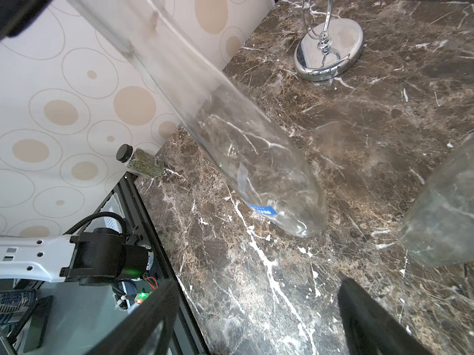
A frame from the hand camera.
Input: Would you say the small jar is wider than 90 millimeters? Write 1 for yes and 0 for no.
Output: 0
